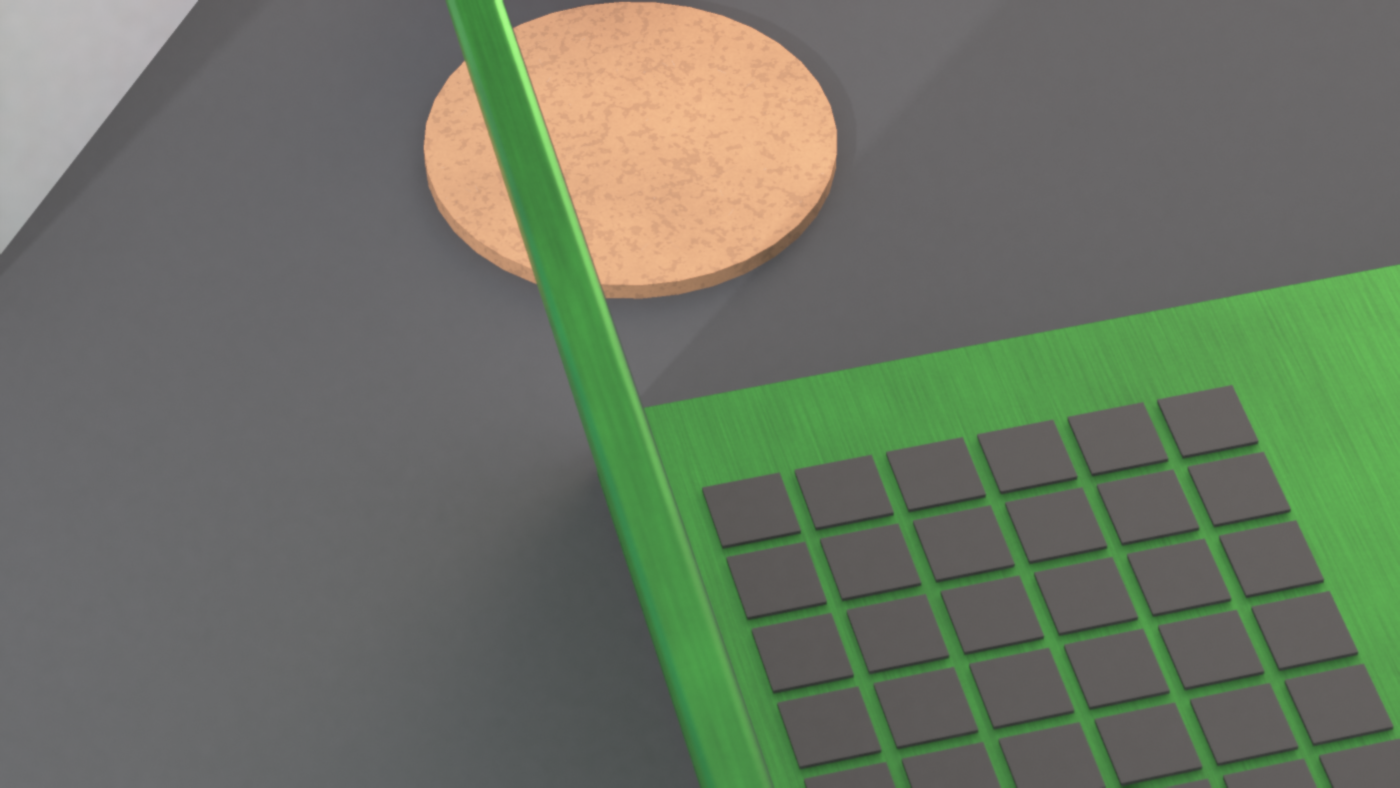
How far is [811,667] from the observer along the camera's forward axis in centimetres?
84.2

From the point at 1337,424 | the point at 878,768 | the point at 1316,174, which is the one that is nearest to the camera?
the point at 878,768

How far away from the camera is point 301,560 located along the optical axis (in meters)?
0.878

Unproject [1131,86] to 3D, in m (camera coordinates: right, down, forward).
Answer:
(0.095, -0.068, 0.974)

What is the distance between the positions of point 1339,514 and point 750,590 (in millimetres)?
118

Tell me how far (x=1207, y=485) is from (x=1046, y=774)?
0.081m

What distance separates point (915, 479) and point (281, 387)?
0.135 metres

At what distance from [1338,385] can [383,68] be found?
0.228 m

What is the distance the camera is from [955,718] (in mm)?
833

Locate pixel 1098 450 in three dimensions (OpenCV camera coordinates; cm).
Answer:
(8.0, 1.1, 88.1)

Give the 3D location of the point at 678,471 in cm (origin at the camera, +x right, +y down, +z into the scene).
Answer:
(-0.4, 1.5, 87.8)

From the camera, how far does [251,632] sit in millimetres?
865

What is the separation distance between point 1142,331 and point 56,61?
0.777 ft

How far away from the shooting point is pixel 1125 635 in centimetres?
84.7

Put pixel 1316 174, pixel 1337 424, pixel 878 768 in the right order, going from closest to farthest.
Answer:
pixel 878 768 → pixel 1337 424 → pixel 1316 174

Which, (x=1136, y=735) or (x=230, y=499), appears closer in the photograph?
(x=1136, y=735)

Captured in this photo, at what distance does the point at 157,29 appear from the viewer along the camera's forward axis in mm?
979

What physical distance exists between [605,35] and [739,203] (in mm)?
61

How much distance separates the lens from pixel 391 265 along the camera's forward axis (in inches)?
36.84

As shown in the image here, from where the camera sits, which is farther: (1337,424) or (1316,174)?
(1316,174)

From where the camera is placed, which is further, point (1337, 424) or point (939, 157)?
point (939, 157)

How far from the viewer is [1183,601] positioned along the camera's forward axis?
2.799 ft

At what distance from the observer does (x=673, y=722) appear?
849 millimetres
